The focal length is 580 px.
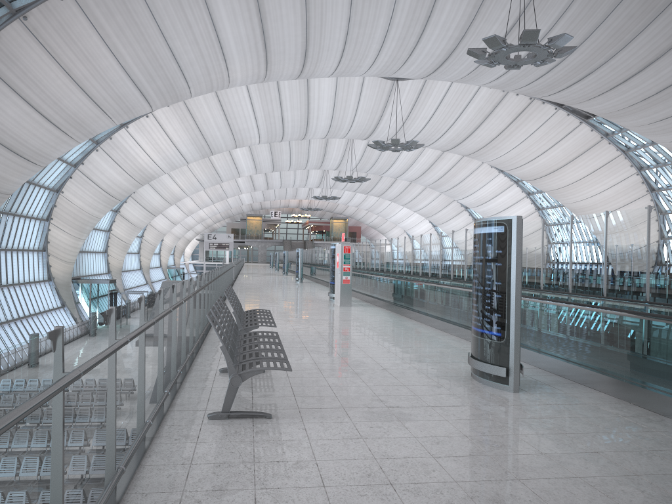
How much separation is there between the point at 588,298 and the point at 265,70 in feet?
80.5

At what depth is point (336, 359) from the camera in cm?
797

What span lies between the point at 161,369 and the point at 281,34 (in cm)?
2411

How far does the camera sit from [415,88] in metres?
42.7

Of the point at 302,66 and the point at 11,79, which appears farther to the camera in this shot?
the point at 302,66

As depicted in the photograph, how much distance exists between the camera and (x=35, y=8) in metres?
21.8

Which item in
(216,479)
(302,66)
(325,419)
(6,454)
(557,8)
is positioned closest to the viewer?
(6,454)

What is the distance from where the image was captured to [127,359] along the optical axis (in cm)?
393

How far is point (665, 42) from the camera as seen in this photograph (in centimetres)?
2783

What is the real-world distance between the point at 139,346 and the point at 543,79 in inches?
1270

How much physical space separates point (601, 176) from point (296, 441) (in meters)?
49.6

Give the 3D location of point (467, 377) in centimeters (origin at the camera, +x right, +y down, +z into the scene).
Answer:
(157, 149, 696)

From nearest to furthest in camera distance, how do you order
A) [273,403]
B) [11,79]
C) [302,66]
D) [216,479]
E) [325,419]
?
[216,479] < [325,419] < [273,403] < [11,79] < [302,66]

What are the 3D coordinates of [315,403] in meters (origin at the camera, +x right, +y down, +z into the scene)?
(-0.20, 1.44, 5.51)

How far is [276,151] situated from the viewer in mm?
61705

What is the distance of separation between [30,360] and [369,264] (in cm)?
2446

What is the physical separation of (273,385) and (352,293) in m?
15.1

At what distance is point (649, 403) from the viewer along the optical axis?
5.55 meters

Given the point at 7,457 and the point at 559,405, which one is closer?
the point at 7,457

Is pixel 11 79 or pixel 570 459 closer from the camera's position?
pixel 570 459

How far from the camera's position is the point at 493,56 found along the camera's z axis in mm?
22203

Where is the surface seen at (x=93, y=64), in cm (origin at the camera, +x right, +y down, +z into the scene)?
(-1029, -795, 2471)

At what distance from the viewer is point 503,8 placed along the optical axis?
86.9 feet
